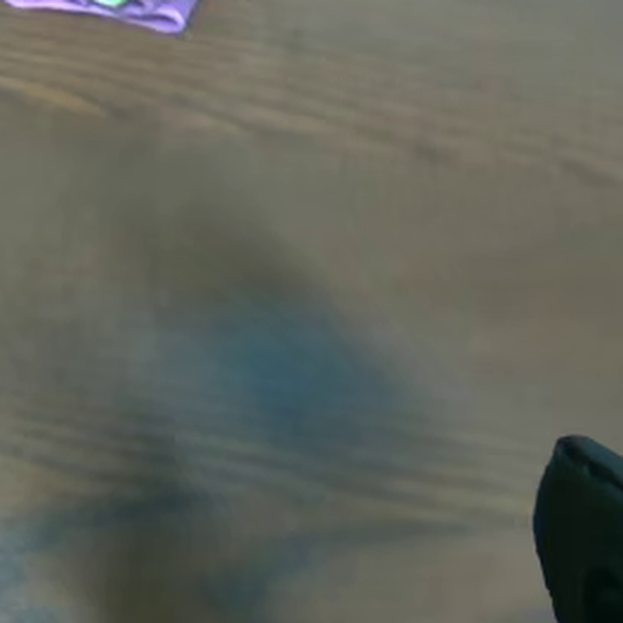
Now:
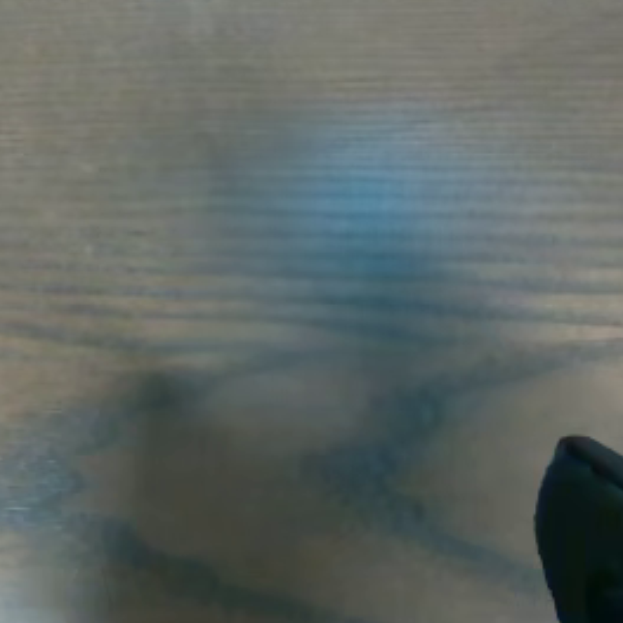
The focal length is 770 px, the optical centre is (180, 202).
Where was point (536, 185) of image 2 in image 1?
[402, 386]
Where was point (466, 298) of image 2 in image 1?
[335, 469]
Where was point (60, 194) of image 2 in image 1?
[36, 334]
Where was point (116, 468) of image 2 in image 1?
[50, 569]
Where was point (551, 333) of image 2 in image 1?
[393, 507]
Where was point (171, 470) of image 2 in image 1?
[92, 576]
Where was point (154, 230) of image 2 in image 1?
[107, 376]
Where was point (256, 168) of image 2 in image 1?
[193, 337]
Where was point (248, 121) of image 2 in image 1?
[193, 297]
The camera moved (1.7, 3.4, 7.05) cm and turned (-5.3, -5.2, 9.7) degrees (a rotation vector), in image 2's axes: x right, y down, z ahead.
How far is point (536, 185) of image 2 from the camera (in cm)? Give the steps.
Same point in image 1: (402, 386)
Lens distortion: small
Without the rotation = (402, 386) rotated by (5.3, 5.2, -9.7) degrees = (498, 271)
Parallax in y = 271 - 185 = 86 px
Pixels from centre = 271 - 202 = 69 px
Depth = (focal length * move down - pixels from centre * move ahead) / parallax = (770 * 3.4 - 69 * 7.05) / 86 = (2618 - 486.45) / 86 = 2131.55 / 86 = 24.8 cm
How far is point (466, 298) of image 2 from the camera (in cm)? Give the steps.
Same point in image 1: (335, 469)
Lens distortion: small
Without the rotation = (335, 469) rotated by (5.3, 5.2, -9.7) degrees = (441, 362)
Parallax in y = 362 - 298 = 64 px
Pixels from centre = 362 - 202 = 160 px
Depth = (focal length * move down - pixels from centre * move ahead) / parallax = (770 * 3.4 - 160 * 7.05) / 64 = (2618 - 1128) / 64 = 1490 / 64 = 23.3 cm
